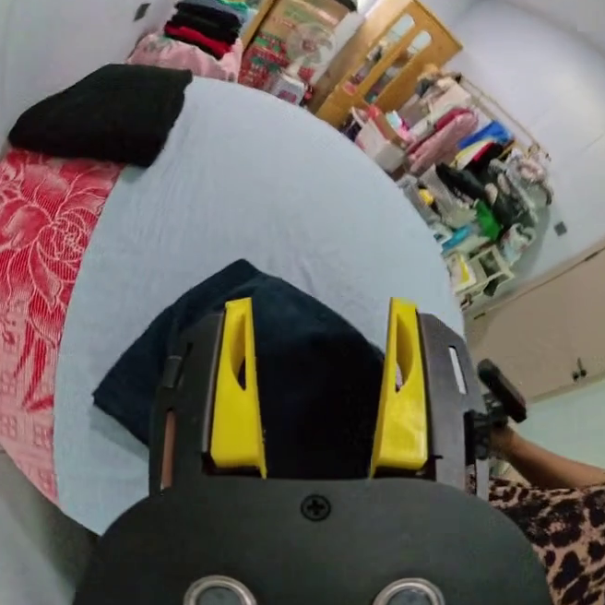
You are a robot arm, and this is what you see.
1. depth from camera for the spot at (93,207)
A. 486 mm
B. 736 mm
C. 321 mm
C. 321 mm
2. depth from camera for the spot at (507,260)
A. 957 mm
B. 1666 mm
B. 1666 mm
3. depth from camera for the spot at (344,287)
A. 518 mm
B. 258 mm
A. 518 mm
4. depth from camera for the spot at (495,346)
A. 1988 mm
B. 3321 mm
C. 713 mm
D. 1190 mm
A. 1988 mm
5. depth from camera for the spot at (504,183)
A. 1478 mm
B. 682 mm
A. 1478 mm
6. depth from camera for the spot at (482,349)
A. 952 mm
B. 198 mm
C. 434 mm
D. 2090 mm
D. 2090 mm
